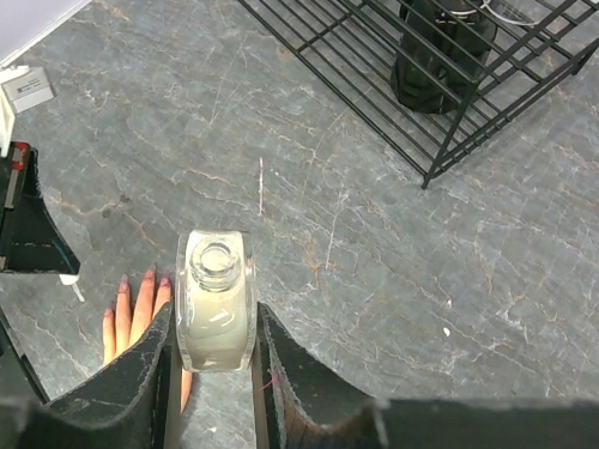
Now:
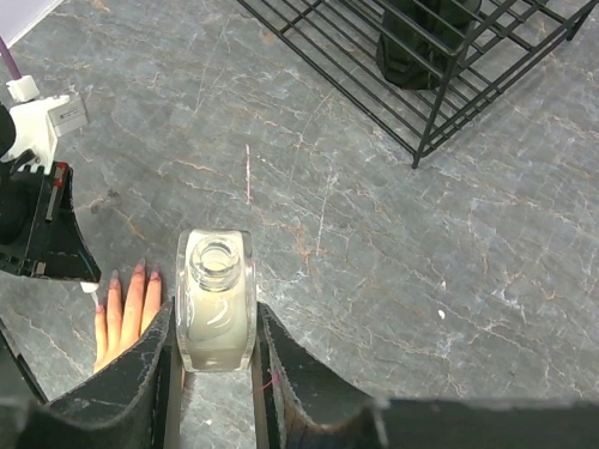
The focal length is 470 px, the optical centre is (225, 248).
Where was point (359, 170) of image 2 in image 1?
[370, 188]
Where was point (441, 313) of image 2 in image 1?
[446, 330]
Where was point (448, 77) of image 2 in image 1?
[467, 102]
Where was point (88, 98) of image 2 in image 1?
[103, 104]
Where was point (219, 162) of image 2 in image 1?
[233, 173]
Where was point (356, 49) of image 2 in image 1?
[370, 71]
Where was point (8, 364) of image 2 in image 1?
[12, 364]
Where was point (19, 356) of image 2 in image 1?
[23, 356]
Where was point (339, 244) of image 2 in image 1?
[348, 259]
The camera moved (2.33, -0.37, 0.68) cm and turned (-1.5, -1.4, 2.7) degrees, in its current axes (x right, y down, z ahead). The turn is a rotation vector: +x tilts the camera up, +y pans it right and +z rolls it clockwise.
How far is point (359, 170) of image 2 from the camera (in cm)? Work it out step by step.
In image 1: (370, 188)
Lens distortion: small
Without the rotation = (370, 188) rotated by (1.5, 1.4, -2.7) degrees = (380, 168)
Parallax in x = 380 − 359 = 21 px
Pixels from centre = 380 − 225 = 155 px
Depth = (focal length × move right − pixels from centre × move ahead) ÷ parallax = (470 × 2.33 − 155 × 0.68) ÷ 21 = (1095.1 − 105.4) ÷ 21 = 989.7 ÷ 21 = 47.1 cm
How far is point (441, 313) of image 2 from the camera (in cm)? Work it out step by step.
In image 1: (446, 330)
Lens distortion: small
Without the rotation = (446, 330) rotated by (1.5, 1.4, -2.7) degrees = (463, 307)
Parallax in x = 463 − 441 = 22 px
Pixels from centre = 463 − 225 = 238 px
Depth = (focal length × move right − pixels from centre × move ahead) ÷ parallax = (470 × 2.33 − 238 × 0.68) ÷ 22 = (1095.1 − 161.84) ÷ 22 = 933.26 ÷ 22 = 42.4 cm
